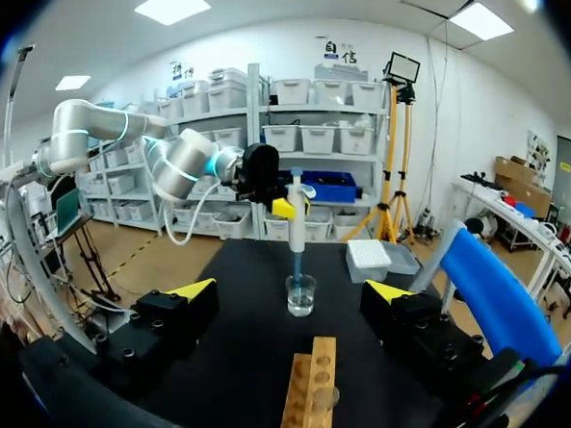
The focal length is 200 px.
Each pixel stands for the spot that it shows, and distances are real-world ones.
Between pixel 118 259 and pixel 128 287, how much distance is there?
2.111 ft

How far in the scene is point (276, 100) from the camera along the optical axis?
1723mm

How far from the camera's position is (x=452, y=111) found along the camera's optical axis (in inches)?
64.61

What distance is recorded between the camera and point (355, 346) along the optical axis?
32.8 cm

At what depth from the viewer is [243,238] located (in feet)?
6.573

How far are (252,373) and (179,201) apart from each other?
40.1cm

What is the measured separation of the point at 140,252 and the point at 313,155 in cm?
219.1

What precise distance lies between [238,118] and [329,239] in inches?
64.97

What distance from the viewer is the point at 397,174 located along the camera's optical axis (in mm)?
2045

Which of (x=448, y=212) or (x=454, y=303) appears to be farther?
(x=448, y=212)

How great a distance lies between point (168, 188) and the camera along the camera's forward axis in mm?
401

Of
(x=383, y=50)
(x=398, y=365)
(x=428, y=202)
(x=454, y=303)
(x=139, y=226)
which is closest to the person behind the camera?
(x=398, y=365)

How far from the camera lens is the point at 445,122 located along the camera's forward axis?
172.4 cm

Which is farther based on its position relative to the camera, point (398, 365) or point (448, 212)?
point (448, 212)

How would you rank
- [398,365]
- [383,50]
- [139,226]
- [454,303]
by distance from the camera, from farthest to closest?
[139,226], [383,50], [454,303], [398,365]

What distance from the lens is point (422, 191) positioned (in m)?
2.093

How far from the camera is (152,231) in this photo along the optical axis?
2406mm

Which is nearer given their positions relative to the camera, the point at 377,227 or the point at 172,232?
the point at 377,227

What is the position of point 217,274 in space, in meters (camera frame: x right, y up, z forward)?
(-0.203, -0.179, 0.560)

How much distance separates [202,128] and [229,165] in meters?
2.187

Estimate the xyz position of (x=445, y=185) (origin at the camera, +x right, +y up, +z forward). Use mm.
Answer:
(2068, 368, 2019)

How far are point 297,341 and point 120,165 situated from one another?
3030 mm

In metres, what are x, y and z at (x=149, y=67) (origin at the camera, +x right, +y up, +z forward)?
(-2.085, 2.197, 1.943)
